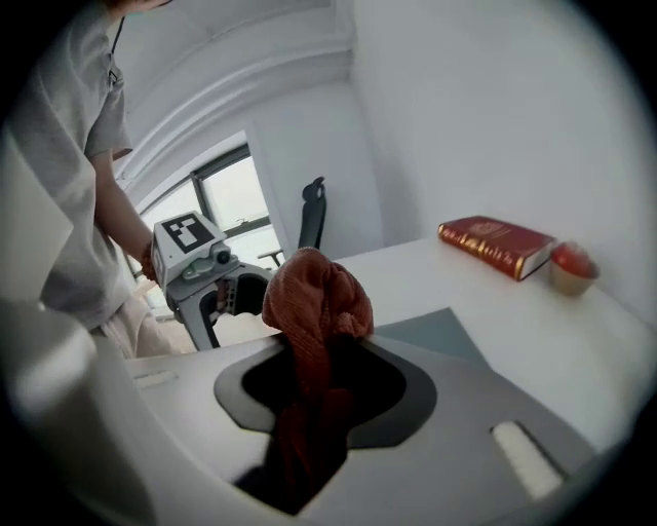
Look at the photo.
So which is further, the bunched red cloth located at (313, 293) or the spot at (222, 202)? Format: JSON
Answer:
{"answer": "spot at (222, 202)"}
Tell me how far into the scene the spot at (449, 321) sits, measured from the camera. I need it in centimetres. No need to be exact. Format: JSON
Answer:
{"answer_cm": 17}
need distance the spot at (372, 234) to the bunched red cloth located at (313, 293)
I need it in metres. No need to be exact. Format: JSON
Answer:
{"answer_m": 1.54}
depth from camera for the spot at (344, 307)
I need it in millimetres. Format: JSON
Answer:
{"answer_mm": 97}
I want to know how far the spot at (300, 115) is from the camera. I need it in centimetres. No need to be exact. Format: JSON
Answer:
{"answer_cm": 110}
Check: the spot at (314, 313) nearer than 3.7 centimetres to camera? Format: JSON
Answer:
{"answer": false}
